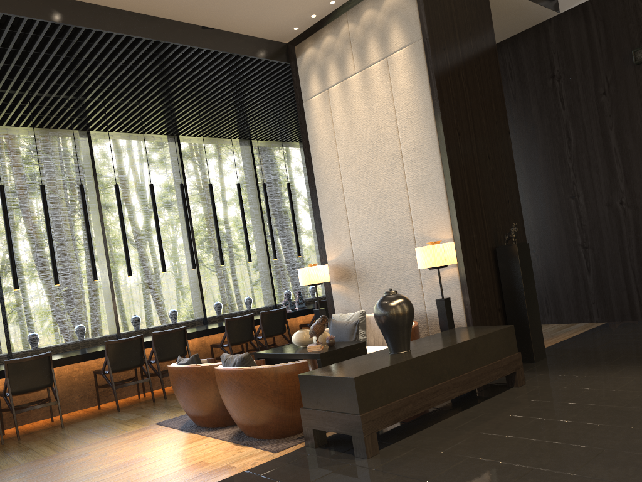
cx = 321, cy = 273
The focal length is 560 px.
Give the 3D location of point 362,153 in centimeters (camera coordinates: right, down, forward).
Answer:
(48, -137, 632)

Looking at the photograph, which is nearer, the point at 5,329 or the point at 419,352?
the point at 419,352

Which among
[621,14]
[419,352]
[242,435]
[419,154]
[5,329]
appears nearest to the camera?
[419,352]

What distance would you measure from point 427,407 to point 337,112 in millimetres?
3927

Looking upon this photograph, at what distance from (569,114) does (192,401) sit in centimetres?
614

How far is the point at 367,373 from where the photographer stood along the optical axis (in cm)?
358

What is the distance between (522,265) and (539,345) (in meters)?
0.84

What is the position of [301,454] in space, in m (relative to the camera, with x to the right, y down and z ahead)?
(-0.13, 1.23, 3.79)

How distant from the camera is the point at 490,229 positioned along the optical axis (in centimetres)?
581

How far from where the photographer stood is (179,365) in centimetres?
488

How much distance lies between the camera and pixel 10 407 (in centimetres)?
576

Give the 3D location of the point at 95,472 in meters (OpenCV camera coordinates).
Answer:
(-1.68, 1.47, 4.13)

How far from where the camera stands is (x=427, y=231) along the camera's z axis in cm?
576

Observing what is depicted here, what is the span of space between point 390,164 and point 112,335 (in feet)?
16.8

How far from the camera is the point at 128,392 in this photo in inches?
287

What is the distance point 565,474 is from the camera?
2810 millimetres

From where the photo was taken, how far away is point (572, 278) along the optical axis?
25.3ft

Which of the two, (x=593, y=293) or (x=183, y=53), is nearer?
(x=183, y=53)

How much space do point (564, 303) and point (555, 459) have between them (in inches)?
209

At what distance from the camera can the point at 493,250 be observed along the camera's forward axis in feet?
19.0

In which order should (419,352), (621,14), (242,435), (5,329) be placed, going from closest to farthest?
(419,352), (242,435), (621,14), (5,329)

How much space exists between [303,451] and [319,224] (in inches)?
145

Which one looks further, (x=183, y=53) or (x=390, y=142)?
(x=183, y=53)
